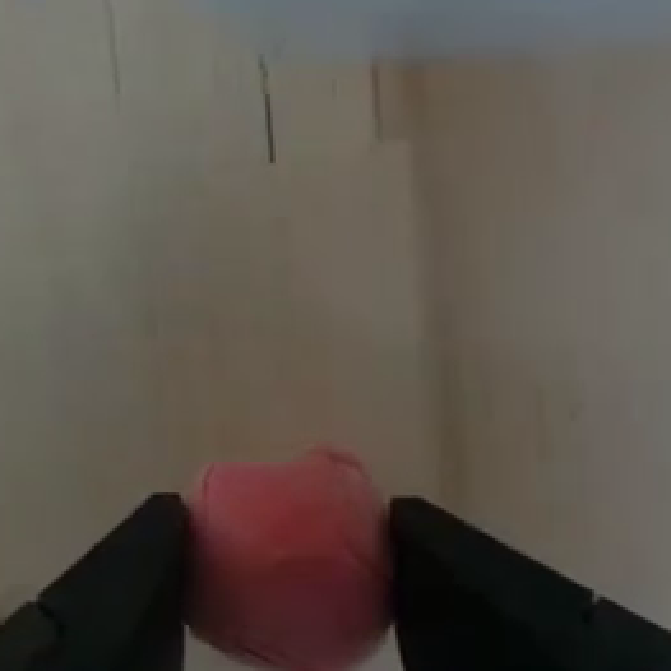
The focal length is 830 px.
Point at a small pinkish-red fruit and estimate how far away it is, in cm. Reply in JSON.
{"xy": [284, 565], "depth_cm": 9.1}
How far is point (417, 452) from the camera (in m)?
0.130
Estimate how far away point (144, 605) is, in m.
0.075
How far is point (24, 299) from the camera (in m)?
0.126
